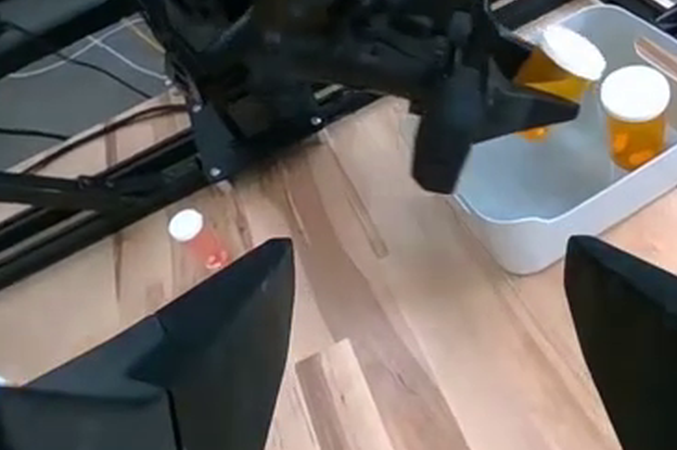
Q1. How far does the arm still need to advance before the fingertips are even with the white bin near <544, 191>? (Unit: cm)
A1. 33.9 cm

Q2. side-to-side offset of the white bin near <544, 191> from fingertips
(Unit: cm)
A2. Right: 11.8 cm

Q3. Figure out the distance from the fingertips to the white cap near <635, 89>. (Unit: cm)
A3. 36.6 cm

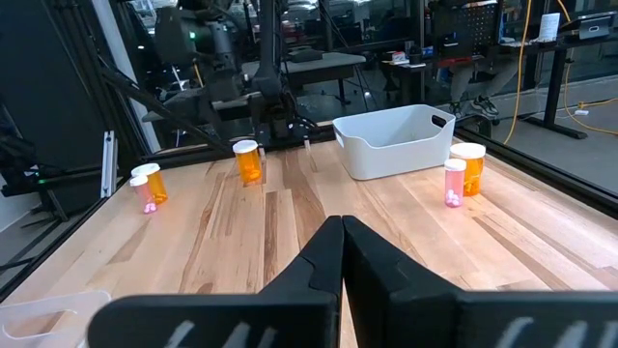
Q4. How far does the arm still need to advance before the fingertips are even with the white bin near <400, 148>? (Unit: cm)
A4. 39.7 cm

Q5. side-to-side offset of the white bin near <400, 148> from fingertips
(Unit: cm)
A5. Right: 12.8 cm

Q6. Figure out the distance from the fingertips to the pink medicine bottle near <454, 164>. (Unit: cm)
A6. 34.6 cm

